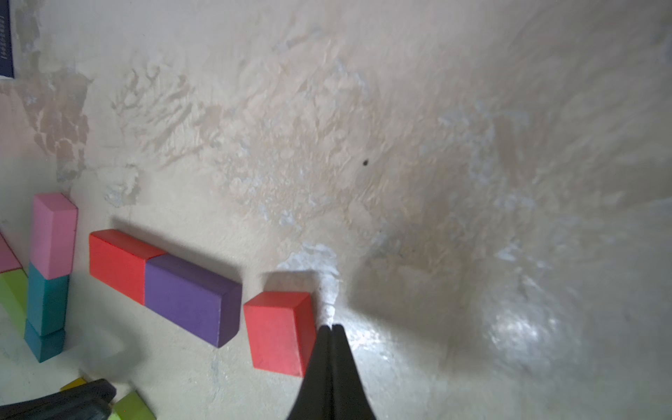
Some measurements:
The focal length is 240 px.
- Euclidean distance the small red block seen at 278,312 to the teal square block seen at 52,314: 10.0 inches
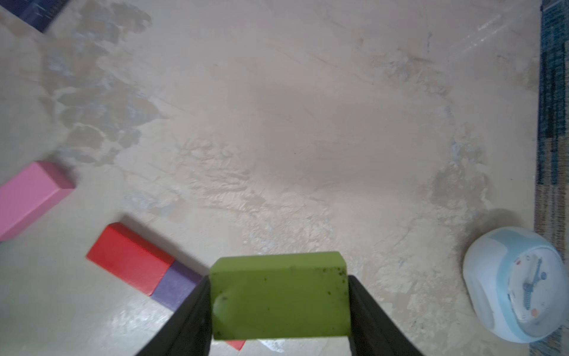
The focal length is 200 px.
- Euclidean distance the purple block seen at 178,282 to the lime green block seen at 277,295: 5.3 inches
